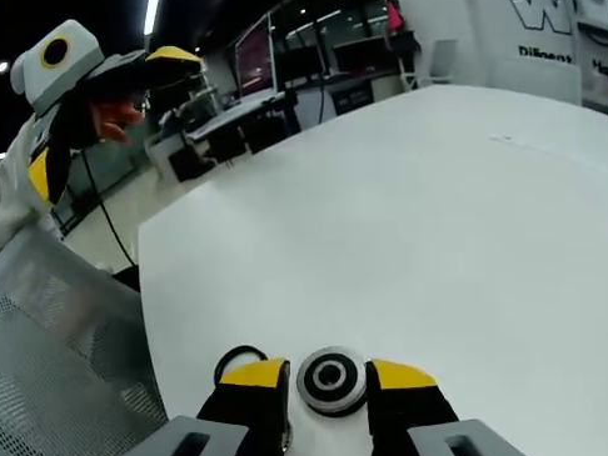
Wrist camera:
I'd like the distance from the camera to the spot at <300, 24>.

Roughly 321.1 cm.

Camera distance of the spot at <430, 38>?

Roughly 163.4 cm.

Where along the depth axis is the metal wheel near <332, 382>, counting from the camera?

Depth: 12.9 cm.

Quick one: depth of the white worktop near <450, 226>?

22.6 cm.

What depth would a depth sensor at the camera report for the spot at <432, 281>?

Depth: 18.5 cm.

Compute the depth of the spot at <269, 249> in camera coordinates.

I'd estimate 28.5 cm.

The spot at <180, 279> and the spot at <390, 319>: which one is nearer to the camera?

That's the spot at <390, 319>.

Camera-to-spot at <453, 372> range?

Somewhere near 12.3 cm.

